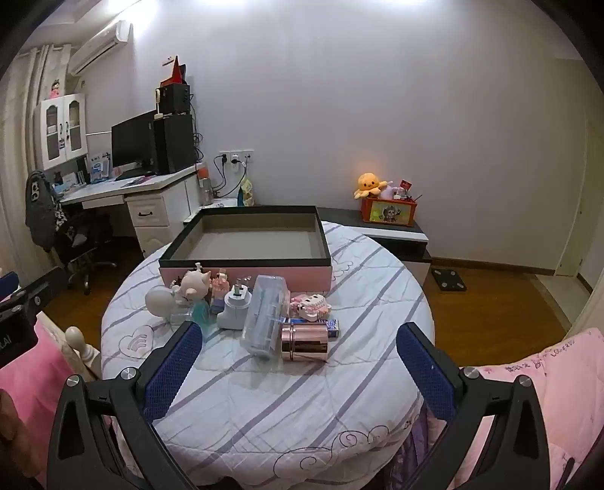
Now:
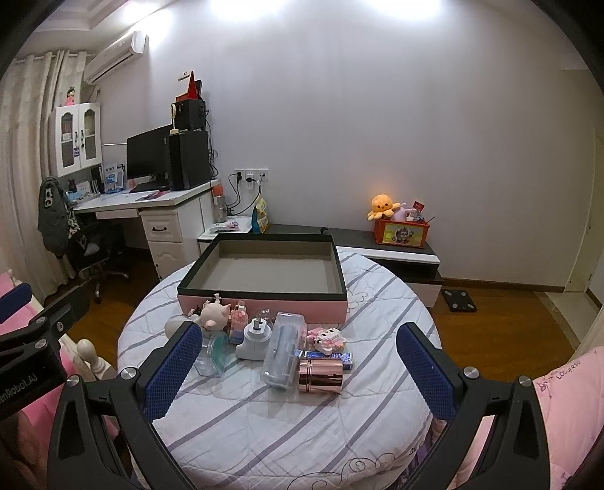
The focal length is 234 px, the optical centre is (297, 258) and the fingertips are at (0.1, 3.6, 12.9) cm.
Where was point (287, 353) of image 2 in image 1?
[268, 317]
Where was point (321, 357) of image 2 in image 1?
[304, 323]
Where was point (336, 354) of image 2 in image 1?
[321, 321]
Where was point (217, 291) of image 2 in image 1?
[198, 260]
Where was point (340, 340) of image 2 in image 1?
[325, 306]
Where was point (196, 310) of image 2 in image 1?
[177, 281]
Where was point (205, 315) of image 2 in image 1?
[185, 283]
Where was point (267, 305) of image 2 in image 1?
[249, 272]
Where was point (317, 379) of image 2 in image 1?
[301, 346]
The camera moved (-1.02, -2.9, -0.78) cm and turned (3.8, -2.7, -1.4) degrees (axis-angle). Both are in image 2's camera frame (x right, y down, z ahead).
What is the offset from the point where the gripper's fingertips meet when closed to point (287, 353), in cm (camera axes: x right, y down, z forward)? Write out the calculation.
Match in image 1: (268, 317)
Lens distortion: too large to triangulate
Depth by eye ~ 26.2 cm
Right of the camera ~ -1.2 cm
Down from the camera ~ 11.3 cm
Offset = (right, down, depth) - fingertips = (-1.2, 11.3, 26.2) - (0.1, 3.6, 12.9) = (-1.3, 7.7, 13.3) cm
Would the fingertips close on that exact spot? no
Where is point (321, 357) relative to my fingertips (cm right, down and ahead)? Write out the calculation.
Match in image 1: (304, 323)
Lens distortion: too large to triangulate
Depth by eye ~ 26.7 cm
Right of the camera ~ 2.9 cm
Down from the camera ~ 12.2 cm
Offset = (right, down, depth) - fingertips = (2.9, 12.2, 26.7) - (0.1, 3.6, 12.9) = (2.8, 8.6, 13.8) cm
Would the fingertips close on that exact spot? no
